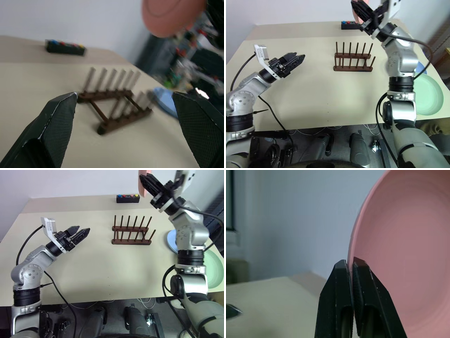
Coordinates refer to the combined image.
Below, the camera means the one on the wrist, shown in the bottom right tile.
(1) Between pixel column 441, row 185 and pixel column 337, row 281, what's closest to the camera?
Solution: pixel column 337, row 281
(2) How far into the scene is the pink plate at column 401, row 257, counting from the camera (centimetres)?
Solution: 12.8
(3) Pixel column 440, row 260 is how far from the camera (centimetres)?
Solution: 14.9
